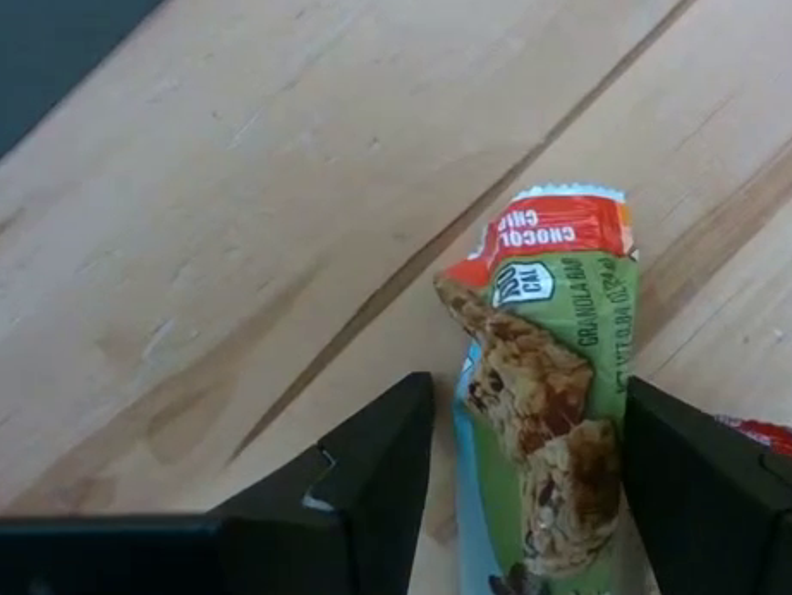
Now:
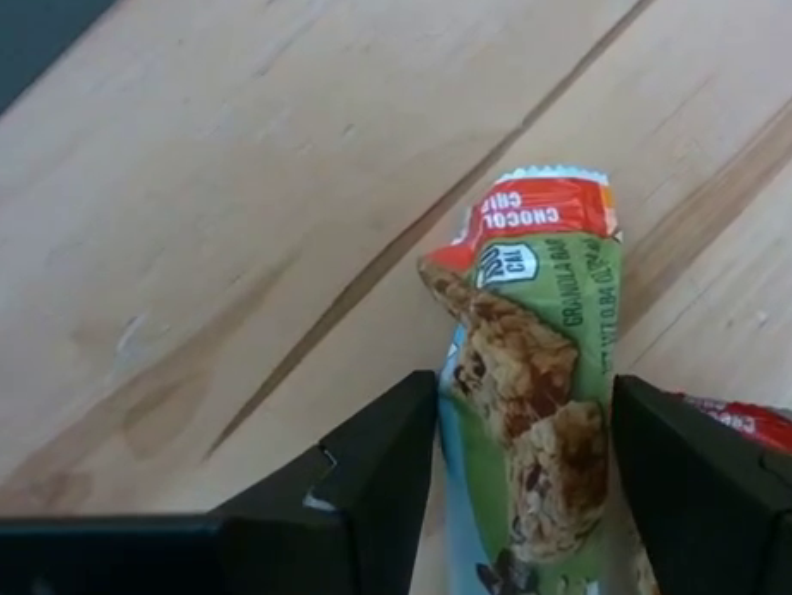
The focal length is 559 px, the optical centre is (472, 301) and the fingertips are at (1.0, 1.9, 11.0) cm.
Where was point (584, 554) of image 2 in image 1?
[596, 569]
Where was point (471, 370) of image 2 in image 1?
[488, 386]
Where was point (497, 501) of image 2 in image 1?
[510, 515]
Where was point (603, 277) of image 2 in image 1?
[619, 297]
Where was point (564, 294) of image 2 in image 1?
[580, 315]
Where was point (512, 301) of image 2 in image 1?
[528, 321]
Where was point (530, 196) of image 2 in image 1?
[546, 215]
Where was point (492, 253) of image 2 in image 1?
[508, 272]
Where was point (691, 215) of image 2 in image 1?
[711, 232]
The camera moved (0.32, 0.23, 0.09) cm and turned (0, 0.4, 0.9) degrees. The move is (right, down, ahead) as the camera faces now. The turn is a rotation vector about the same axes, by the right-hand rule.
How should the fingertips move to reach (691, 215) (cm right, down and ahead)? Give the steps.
Match in image 1: (711, 232)
Lens distortion: small
Without the rotation = (711, 232) rotated by (0, -0.4, -0.9) degrees = (705, 228)
Disparity in x = 705 - 691 = 14 px
Pixels from centre = 705 - 472 = 233 px
Depth = (focal length * move right - pixels from centre * move ahead) / disparity = (559 * 0.32 - 233 * 0.09) / 14 = (178.88 - 20.97) / 14 = 157.91 / 14 = 11.3 cm
Right of the camera = (x - centre x) * depth / focal length = (691 - 472) * 11.3 / 559 = 4.4 cm
Down from the camera = (y - centre y) * depth / focal length = (215 - 301) * 11.3 / 559 = -1.7 cm
Offset = (right, down, depth) - fingertips = (4.4, -1.7, 11.3) - (1.0, 1.9, 11.0) = (3.4, -3.6, 0.3) cm
Would the fingertips close on that exact spot? no
